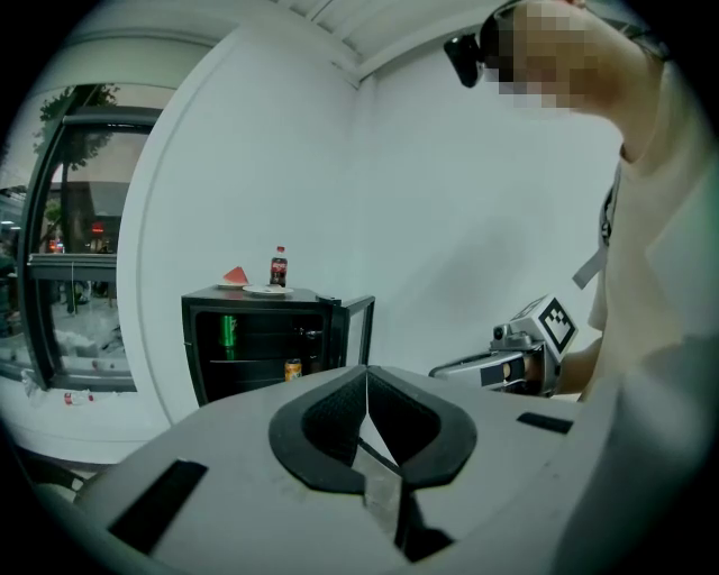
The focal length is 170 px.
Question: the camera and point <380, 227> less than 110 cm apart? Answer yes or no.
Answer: Yes

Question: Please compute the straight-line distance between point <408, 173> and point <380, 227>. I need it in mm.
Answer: 295

